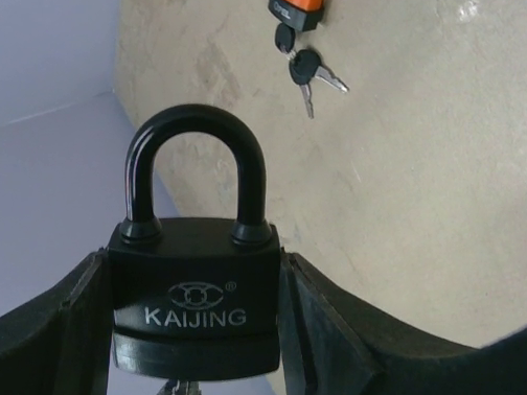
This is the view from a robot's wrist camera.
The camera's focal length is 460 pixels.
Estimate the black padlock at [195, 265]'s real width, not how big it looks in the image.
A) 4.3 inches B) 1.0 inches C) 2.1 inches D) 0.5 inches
C) 2.1 inches
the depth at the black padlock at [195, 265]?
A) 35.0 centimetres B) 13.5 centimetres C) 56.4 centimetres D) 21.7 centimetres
B) 13.5 centimetres
